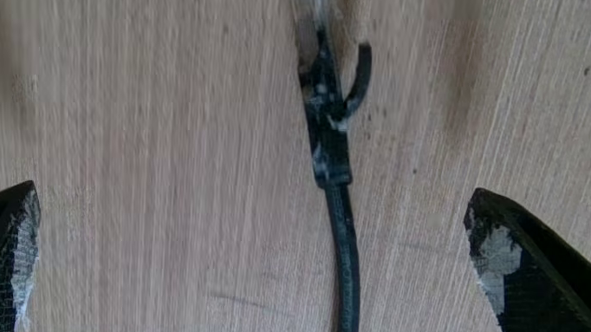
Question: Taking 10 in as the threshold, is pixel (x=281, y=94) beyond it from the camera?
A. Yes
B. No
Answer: B. No

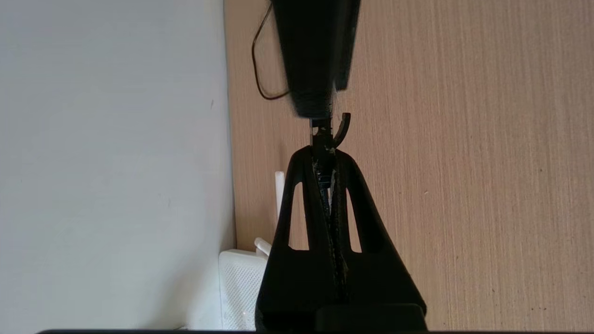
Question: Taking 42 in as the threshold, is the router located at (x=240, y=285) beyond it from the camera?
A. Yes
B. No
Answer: B. No

